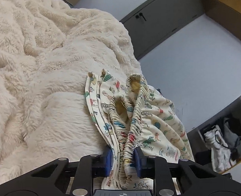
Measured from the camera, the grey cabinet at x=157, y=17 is 199cm away.
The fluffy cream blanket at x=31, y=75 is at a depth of 26cm.
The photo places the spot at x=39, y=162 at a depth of 13cm.
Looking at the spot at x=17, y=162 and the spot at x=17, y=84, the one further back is the spot at x=17, y=84.
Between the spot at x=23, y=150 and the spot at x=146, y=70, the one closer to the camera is the spot at x=23, y=150.
